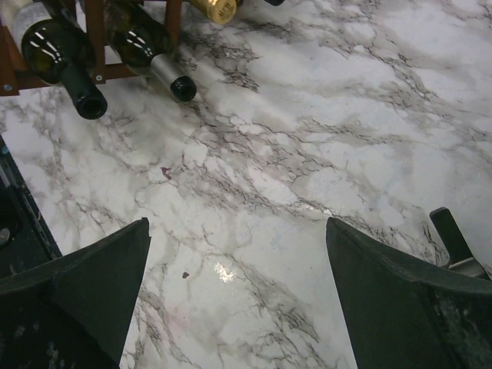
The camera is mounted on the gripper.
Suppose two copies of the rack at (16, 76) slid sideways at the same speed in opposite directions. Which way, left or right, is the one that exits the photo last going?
Right.
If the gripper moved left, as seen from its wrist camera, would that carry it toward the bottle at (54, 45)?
Yes.
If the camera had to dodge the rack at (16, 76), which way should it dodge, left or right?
Right.
